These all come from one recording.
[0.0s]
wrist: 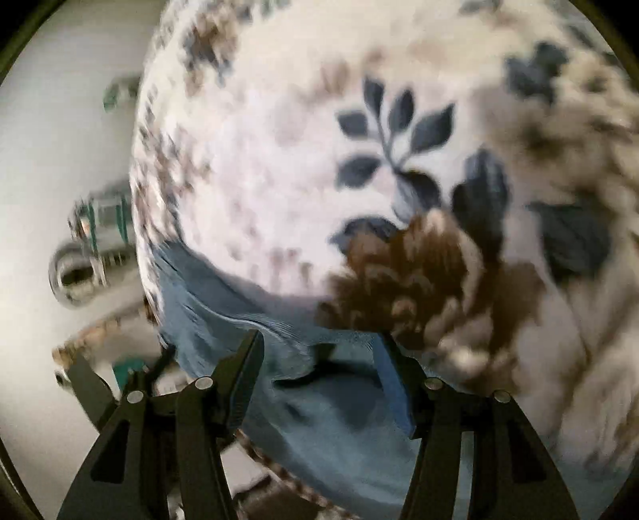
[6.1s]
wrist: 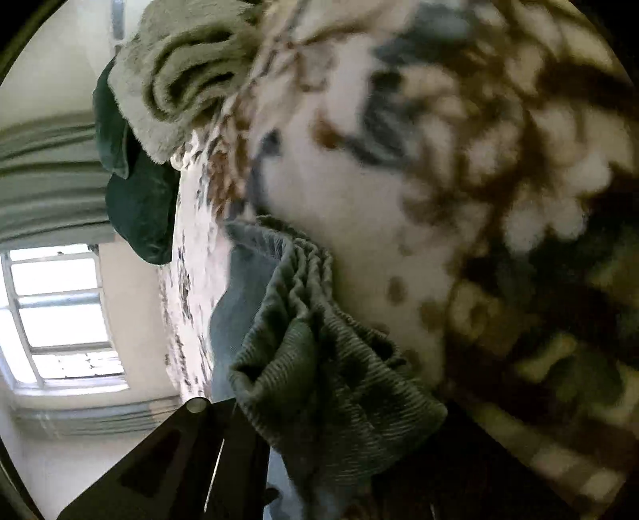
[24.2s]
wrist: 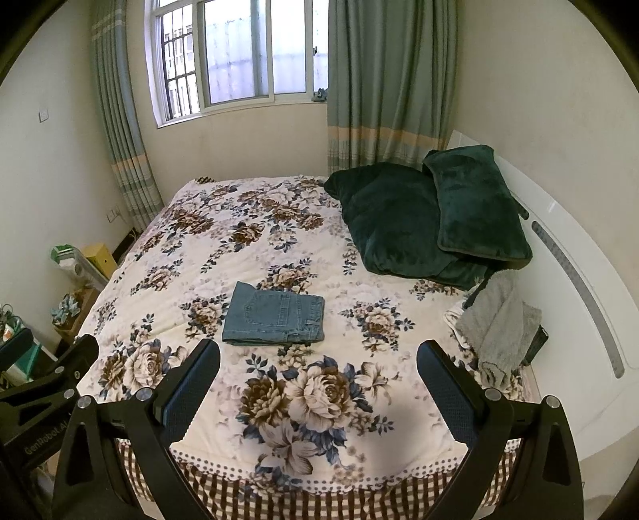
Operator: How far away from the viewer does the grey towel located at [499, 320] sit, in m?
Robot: About 0.653 m.
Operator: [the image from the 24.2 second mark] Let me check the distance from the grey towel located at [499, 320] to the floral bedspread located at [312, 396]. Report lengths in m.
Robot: Close to 0.659 m.
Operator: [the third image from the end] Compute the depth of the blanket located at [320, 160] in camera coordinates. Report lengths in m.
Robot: 0.119 m, roughly.
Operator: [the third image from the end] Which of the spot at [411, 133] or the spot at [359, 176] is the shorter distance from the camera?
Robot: The spot at [411, 133], it seems.
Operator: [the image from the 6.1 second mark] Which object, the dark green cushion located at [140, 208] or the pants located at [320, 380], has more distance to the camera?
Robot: The dark green cushion is more distant.
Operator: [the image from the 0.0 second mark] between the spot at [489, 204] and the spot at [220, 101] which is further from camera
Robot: The spot at [220, 101] is farther.
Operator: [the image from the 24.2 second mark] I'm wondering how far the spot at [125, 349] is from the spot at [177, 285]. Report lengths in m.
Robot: About 0.377 m apart.
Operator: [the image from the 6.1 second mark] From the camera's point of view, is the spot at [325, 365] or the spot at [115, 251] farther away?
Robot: The spot at [115, 251] is the more distant one.
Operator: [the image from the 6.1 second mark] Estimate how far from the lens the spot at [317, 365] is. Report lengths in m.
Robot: Roughly 0.078 m.
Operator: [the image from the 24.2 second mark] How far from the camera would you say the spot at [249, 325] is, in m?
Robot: The camera is 0.802 m from the spot at [249, 325].
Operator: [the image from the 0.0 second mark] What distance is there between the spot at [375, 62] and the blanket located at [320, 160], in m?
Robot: 0.060 m or so.
